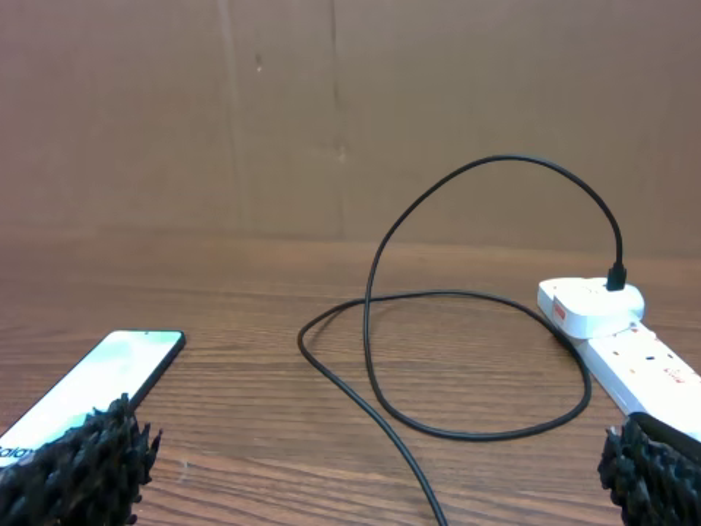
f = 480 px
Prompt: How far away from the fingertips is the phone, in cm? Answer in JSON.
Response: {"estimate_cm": 38.0}

